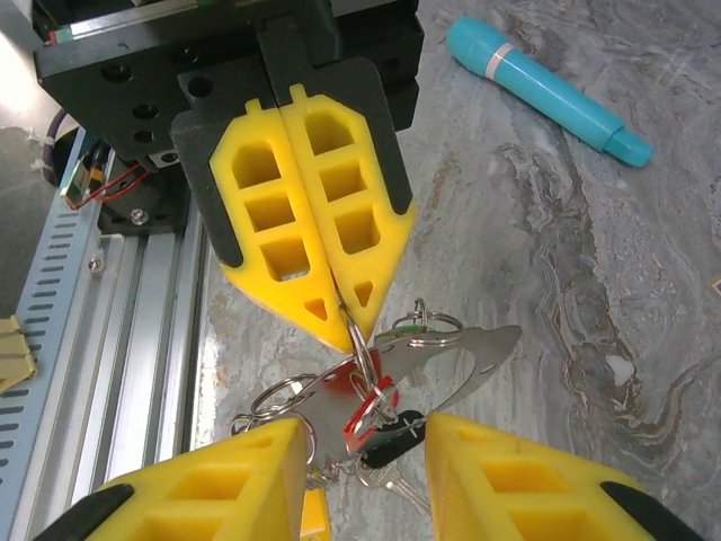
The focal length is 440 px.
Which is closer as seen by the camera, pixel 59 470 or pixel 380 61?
pixel 380 61

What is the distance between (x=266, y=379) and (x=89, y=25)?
0.775 feet

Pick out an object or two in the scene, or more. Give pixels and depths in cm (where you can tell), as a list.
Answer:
- green-tagged ring (426, 327)
- keyring (487, 352)
- red tag (380, 397): 11.8 cm

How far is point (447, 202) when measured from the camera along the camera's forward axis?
1.252 ft

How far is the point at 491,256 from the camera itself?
13.90 inches

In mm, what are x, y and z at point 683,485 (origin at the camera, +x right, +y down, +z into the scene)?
(197, 131, 267)

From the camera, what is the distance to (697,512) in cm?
25.9

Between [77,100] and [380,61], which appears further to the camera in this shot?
[380,61]

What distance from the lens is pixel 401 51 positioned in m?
0.14

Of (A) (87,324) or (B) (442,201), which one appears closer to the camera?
(A) (87,324)

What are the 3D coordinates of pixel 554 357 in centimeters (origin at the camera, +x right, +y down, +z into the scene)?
(13.6, 6.1, 30.9)

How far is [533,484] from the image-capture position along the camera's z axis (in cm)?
7.2

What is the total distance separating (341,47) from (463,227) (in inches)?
10.84

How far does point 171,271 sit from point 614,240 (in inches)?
14.18

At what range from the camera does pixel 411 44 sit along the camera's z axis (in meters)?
0.14

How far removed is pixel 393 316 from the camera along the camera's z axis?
12.81 inches

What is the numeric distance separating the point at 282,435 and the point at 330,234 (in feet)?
0.16

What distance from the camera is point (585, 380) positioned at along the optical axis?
0.30 meters
